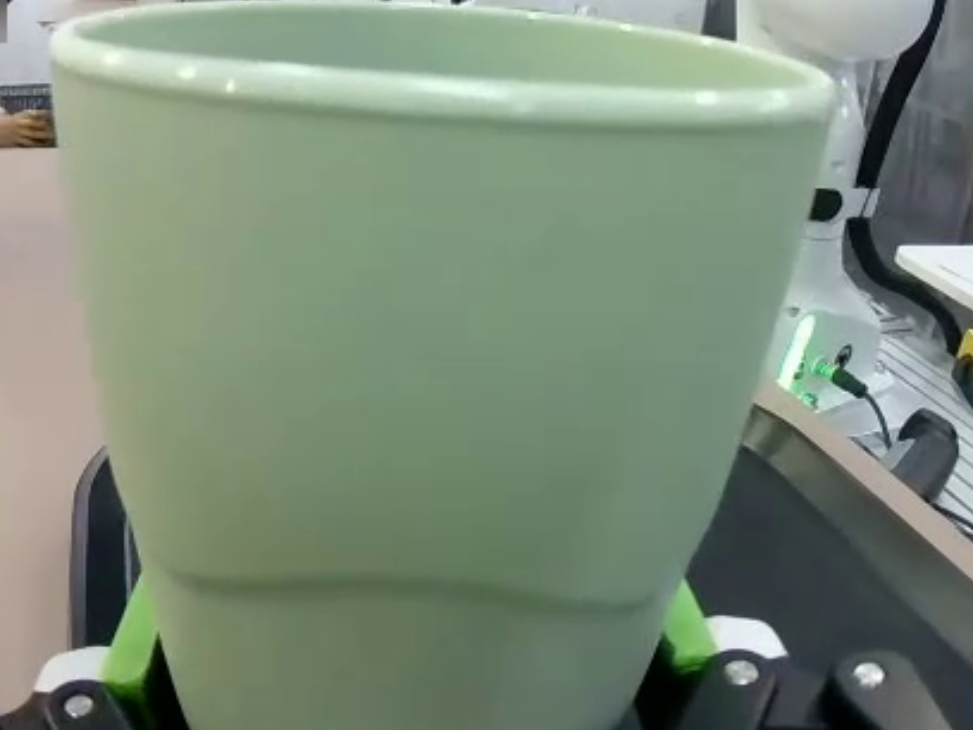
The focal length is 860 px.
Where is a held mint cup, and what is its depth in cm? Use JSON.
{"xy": [430, 409], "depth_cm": 6.3}
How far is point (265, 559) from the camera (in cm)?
7.3
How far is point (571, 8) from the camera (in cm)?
217.0
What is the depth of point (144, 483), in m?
0.077
